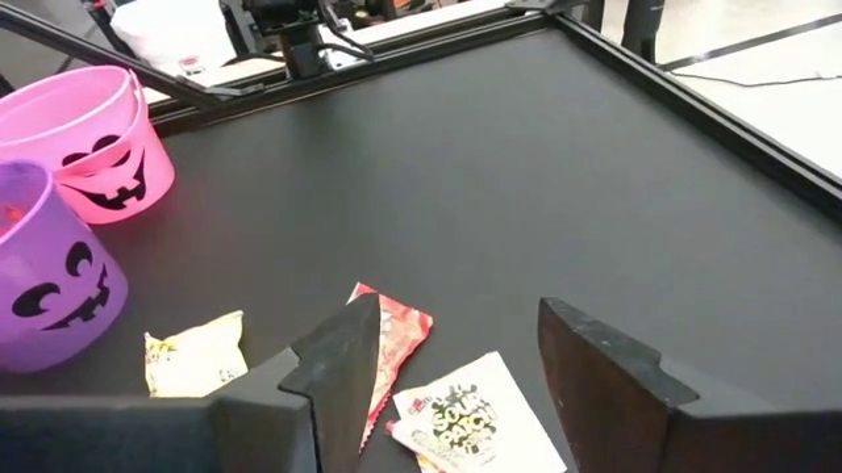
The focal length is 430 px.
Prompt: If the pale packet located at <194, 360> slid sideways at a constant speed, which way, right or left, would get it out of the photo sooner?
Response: Left.

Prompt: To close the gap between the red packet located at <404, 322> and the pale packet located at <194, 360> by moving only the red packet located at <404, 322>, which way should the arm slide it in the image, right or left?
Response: Left.

